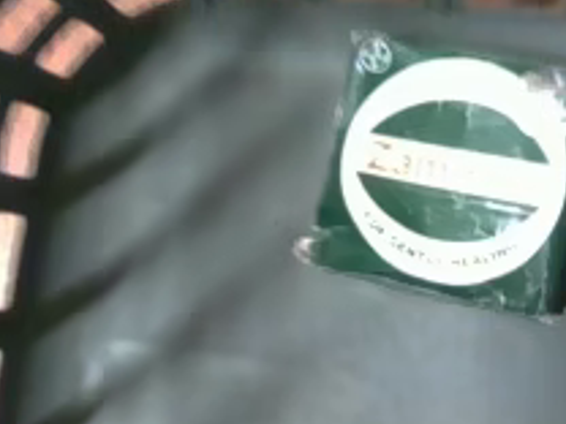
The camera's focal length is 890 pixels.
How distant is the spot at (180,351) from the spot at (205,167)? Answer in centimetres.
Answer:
5.2 centimetres
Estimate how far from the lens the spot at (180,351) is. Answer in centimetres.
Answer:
25.5 centimetres
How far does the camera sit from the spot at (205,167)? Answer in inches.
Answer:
10.0 inches
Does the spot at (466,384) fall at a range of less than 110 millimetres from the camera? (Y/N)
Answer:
N
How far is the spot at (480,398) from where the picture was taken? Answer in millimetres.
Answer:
240 millimetres
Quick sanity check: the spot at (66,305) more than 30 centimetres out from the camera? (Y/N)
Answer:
N
